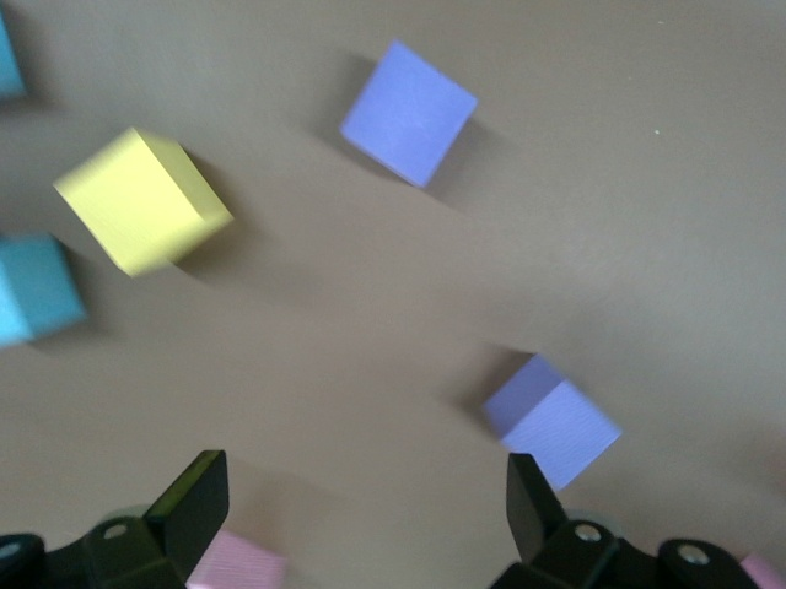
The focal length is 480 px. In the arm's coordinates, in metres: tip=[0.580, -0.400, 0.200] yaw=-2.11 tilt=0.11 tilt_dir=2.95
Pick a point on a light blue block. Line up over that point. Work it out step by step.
Light blue block: at (39, 297)
Where the gripper would land: (373, 331)
Error right in the image ≈ -0.226 m
Error up in the image ≈ 0.039 m
Image right, in the arm's axes = (cos(yaw), sin(yaw)) = (cos(-2.11), sin(-2.11)) = (-0.513, -0.858)
Image up, in the arm's axes = (-sin(yaw), cos(yaw)) = (0.858, -0.513)
Move = error right × image right + error up × image up = -0.226 × (-0.513, -0.858) + 0.039 × (0.858, -0.513) = (0.149, 0.174) m
Target = tip + move = (0.580, -0.400) + (0.149, 0.174) = (0.729, -0.226) m
Distance to move = √(0.149² + 0.174²) = 0.229 m
Lined up before the move (within 0.02 m)? 0.229 ≥ 0.02, so no
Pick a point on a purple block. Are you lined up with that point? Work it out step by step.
Purple block: at (410, 111)
Where the gripper would land: (373, 331)
Error right in the image ≈ 0.027 m
Error up in the image ≈ 0.148 m
Image right, in the arm's axes = (cos(yaw), sin(yaw)) = (cos(-2.11), sin(-2.11)) = (-0.513, -0.858)
Image up, in the arm's axes = (-sin(yaw), cos(yaw)) = (0.858, -0.513)
Move = error right × image right + error up × image up = 0.027 × (-0.513, -0.858) + 0.148 × (0.858, -0.513) = (0.113, -0.099) m
Target = tip + move = (0.580, -0.400) + (0.113, -0.099) = (0.693, -0.499) m
Distance to move = √(0.113² + (-0.099)²) = 0.150 m
Lined up (within 0.02 m)? 0.150 ≥ 0.02, so no
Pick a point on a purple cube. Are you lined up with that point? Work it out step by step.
Purple cube: at (542, 416)
Where the gripper would land: (373, 331)
Error right in the image ≈ 0.108 m
Error up in the image ≈ -0.042 m
Image right, in the arm's axes = (cos(yaw), sin(yaw)) = (cos(-2.11), sin(-2.11)) = (-0.513, -0.858)
Image up, in the arm's axes = (-sin(yaw), cos(yaw)) = (0.858, -0.513)
Move = error right × image right + error up × image up = 0.108 × (-0.513, -0.858) + (-0.042) × (0.858, -0.513) = (-0.091, -0.071) m
Target = tip + move = (0.580, -0.400) + (-0.091, -0.071) = (0.489, -0.471) m
Distance to move = √((-0.091)² + (-0.071)²) = 0.115 m
Lined up (within 0.02 m)? 0.115 ≥ 0.02, so no
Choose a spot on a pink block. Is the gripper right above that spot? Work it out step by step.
Pink block: at (233, 563)
Where the gripper would land: (373, 331)
Error right in the image ≈ -0.118 m
Error up in the image ≈ -0.185 m
Image right, in the arm's axes = (cos(yaw), sin(yaw)) = (cos(-2.11), sin(-2.11)) = (-0.513, -0.858)
Image up, in the arm's axes = (-sin(yaw), cos(yaw)) = (0.858, -0.513)
Move = error right × image right + error up × image up = -0.118 × (-0.513, -0.858) + (-0.185) × (0.858, -0.513) = (-0.098, 0.196) m
Target = tip + move = (0.580, -0.400) + (-0.098, 0.196) = (0.482, -0.204) m
Distance to move = √((-0.098)² + 0.196²) = 0.219 m
Lined up (within 0.02 m)? 0.219 ≥ 0.02, so no
